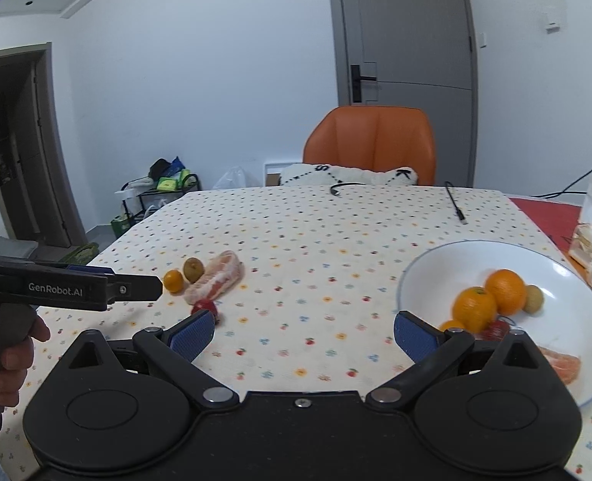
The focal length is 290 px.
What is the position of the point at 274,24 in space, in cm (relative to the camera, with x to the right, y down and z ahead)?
(-13.9, -133.9, 140.5)

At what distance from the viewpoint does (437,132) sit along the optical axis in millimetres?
1532

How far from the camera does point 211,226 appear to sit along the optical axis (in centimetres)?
45.7

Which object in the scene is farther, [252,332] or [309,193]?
[309,193]

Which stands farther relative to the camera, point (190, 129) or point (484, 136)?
point (190, 129)

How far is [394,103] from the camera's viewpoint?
59.50 inches

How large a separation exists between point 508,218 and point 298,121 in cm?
151.8

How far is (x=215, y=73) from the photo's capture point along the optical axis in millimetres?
1608

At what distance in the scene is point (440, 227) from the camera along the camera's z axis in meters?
0.38

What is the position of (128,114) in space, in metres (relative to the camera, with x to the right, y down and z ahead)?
(-1.321, -0.993, 1.815)

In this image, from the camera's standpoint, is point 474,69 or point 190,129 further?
point 190,129

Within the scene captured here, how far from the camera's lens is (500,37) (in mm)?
891

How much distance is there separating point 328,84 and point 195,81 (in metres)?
0.90

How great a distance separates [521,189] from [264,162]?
1535mm

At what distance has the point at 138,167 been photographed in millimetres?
2019

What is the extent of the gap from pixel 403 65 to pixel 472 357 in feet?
5.90

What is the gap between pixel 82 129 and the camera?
192.8cm
